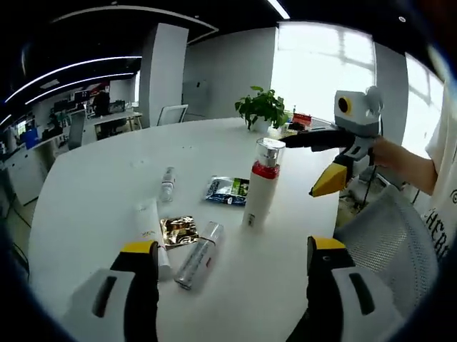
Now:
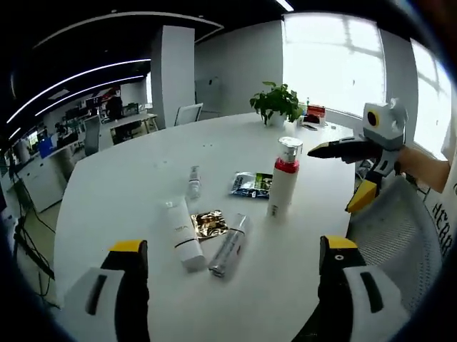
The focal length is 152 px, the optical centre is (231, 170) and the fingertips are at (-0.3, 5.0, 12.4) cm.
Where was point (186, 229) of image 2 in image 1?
[152, 235]
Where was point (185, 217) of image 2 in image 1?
[153, 222]
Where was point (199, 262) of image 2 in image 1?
[165, 272]
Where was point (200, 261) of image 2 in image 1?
[165, 271]
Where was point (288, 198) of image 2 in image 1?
[266, 206]
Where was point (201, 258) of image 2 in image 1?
[167, 268]
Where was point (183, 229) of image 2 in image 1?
[149, 234]
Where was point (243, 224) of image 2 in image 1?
[214, 233]
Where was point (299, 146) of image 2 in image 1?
[280, 148]
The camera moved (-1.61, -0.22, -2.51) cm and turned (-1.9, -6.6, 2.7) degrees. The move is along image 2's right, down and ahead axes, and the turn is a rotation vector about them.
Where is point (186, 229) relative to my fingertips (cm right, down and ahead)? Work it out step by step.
Same point in image 1: (152, 235)
Lens distortion: too large to triangulate
Estimated depth ≈ 23.8 cm
Right of the camera ≈ -7.9 cm
Down from the camera ≈ 10.1 cm
From the fingertips = (right, down, depth) - fingertips = (-7.9, 10.1, 23.8) - (-0.3, 5.0, 12.4) = (-7.6, 5.1, 11.4) cm
Would the fingertips close on that exact spot? no
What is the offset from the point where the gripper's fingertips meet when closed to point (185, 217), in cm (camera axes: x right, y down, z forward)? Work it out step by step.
Same point in image 1: (153, 222)
Lens distortion: too large to triangulate
Estimated depth ≈ 26.6 cm
Right of the camera ≈ -8.7 cm
Down from the camera ≈ 8.8 cm
From the fingertips = (right, down, depth) - fingertips = (-8.7, 8.8, 26.6) - (-0.3, 5.0, 12.4) = (-8.4, 3.8, 14.2) cm
Would the fingertips close on that exact spot? no
